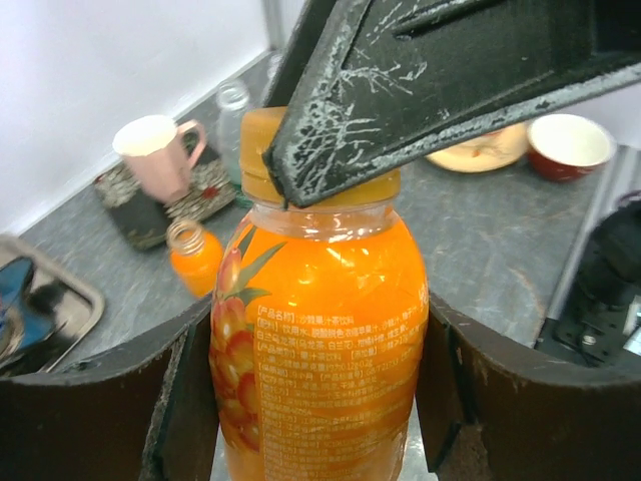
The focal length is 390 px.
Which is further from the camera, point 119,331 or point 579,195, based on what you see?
point 579,195

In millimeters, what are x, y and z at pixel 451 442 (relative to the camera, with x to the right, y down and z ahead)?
(28, 44, 86)

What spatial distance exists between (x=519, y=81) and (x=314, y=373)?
0.076 metres

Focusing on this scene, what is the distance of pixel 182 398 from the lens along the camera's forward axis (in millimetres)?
81

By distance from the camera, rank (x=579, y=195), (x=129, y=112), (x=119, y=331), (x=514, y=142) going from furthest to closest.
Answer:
(x=129, y=112), (x=514, y=142), (x=579, y=195), (x=119, y=331)

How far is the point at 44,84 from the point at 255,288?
0.669 m

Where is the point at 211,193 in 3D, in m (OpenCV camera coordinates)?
(-0.181, -0.076, 0.620)

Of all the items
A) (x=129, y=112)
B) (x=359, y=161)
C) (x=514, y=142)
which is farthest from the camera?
(x=129, y=112)

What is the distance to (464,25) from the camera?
74mm

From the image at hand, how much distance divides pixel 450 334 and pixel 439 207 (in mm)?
526

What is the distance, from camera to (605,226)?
0.415 metres

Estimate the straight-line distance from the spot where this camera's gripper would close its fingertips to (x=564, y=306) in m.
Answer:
0.455

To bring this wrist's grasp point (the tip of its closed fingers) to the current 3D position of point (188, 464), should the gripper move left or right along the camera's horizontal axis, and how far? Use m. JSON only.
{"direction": "left", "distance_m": 0.029}

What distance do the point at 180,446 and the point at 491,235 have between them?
554 millimetres

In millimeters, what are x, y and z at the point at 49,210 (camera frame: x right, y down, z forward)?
(-451, -50, 631)

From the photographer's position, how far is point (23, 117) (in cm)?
56.6

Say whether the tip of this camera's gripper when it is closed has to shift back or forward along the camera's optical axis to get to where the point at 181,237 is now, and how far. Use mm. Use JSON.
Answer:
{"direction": "forward", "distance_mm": 308}

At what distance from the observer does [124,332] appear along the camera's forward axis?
50.0cm

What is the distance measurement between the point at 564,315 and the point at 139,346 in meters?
0.520

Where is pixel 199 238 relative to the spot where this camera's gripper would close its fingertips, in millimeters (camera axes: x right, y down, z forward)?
(-145, -22, 306)

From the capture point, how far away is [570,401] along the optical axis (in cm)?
4.6

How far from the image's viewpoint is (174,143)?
542mm

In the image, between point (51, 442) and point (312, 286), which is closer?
point (51, 442)

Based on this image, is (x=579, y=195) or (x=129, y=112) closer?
(x=579, y=195)

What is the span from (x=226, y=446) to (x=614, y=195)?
688 millimetres

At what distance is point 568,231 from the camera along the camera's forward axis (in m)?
0.561

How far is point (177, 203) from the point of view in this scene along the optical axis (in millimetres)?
610
